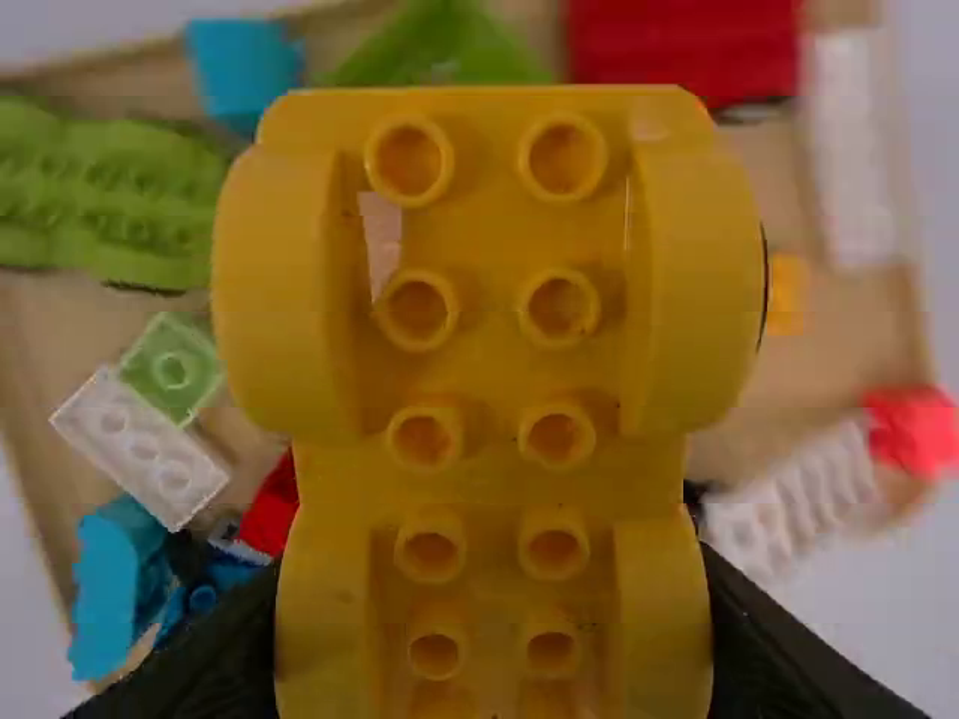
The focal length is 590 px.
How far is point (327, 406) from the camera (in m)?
0.065
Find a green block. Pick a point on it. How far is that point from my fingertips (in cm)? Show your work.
Where the fingertips would meet: pixel (495, 577), depth ≈ 9.5 cm
Green block: pixel (171, 367), depth ≈ 21.4 cm
Ahead = object depth - fingertip depth = 21.4 - 9.5 = 11.9 cm
Right of the fingertips ≈ -11.9 cm
Down from the fingertips ≈ -3.3 cm
Total distance = √(ahead² + right² + down²) = √(11.9² + (-11.9)² + (-3.3)²) = 17.1 cm
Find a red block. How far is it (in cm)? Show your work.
Pixel: (730, 51)
Opposite edges: (570, 54), (799, 54)
Size in pixels = 799 - 570 = 229 px
Physical size ≈ 8.6 cm
Depth = focal length × physical size / size in pixels = 590 × 8.6 / 229 = 22.2 cm
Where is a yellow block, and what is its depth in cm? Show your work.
Pixel: (487, 415)
Opposite edges: (240, 402), (733, 402)
Size in pixels = 733 - 240 = 493 px
Physical size ≈ 5.5 cm
Depth = focal length × physical size / size in pixels = 590 × 5.5 / 493 = 6.6 cm
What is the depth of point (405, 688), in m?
0.083
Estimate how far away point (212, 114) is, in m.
0.198
